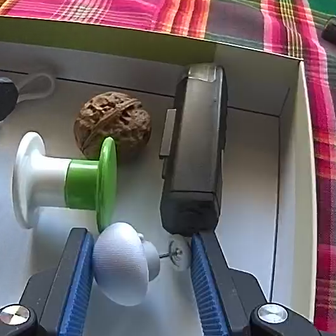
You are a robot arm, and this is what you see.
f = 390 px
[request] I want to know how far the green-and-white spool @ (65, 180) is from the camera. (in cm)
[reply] Maybe 12.4 centimetres.
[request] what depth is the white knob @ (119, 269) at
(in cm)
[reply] About 10.6 centimetres.
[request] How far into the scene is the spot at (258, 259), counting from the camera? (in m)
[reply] Roughly 0.137 metres.
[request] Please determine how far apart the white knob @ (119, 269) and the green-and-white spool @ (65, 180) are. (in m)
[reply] Estimated: 0.036 metres.
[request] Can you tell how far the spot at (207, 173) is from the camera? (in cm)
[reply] Depth: 12.6 centimetres.
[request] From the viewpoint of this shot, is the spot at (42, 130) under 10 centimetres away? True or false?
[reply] false
